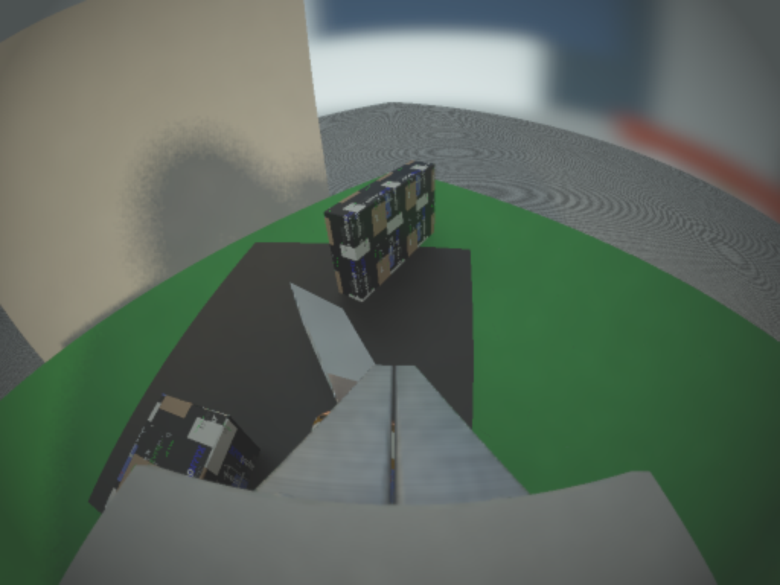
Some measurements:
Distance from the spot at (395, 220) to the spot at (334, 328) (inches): 4
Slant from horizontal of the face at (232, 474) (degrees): 90
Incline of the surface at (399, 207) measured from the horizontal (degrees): 90
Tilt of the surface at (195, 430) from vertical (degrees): 90
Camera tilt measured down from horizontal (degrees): 40
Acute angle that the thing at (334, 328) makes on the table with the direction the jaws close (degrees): 62
